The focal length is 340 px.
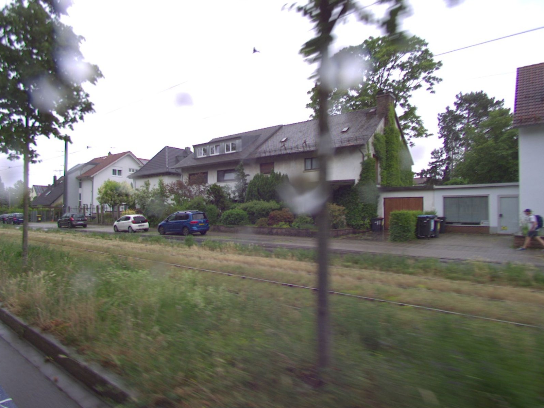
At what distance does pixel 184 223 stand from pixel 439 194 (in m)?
17.3

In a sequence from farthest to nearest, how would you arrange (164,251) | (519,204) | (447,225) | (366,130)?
(366,130), (447,225), (519,204), (164,251)

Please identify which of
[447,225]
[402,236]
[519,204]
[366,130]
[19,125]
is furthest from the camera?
[366,130]

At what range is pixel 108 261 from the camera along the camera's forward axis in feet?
34.5

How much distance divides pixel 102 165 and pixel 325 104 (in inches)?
2294

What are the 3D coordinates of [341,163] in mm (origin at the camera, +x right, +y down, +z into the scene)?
(5179, -2978, 26099)

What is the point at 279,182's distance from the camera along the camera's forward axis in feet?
88.5

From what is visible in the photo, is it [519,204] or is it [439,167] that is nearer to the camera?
[519,204]

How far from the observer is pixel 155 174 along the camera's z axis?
44329mm

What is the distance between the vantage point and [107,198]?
40.0m

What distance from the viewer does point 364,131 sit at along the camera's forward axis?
26.4 m

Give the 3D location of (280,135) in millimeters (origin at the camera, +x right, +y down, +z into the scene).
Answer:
(784, -6535, 33498)

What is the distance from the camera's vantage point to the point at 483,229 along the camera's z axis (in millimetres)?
22033

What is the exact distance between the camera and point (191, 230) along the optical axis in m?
22.8

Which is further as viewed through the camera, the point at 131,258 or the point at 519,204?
the point at 519,204

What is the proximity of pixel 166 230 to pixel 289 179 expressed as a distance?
10893 mm

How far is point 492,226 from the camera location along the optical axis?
71.5 feet

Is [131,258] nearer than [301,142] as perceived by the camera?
Yes

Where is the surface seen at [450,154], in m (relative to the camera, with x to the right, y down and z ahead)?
(29.28, -7.88, 58.34)

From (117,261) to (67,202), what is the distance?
48.6 m

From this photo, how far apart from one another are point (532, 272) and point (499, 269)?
50.1 feet

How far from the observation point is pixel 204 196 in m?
31.1

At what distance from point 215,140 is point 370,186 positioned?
903 inches
